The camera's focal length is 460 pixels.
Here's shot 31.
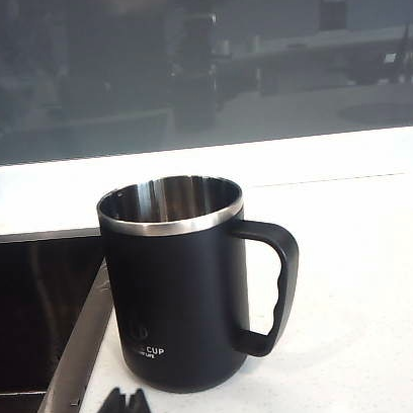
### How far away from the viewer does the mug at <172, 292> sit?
9.5 inches

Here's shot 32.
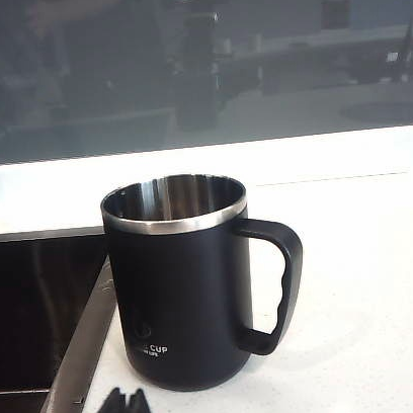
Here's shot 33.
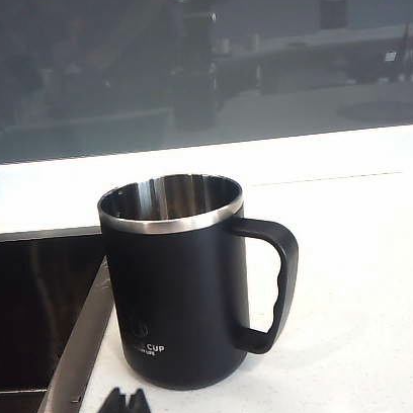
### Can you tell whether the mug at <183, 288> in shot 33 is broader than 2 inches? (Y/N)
Y

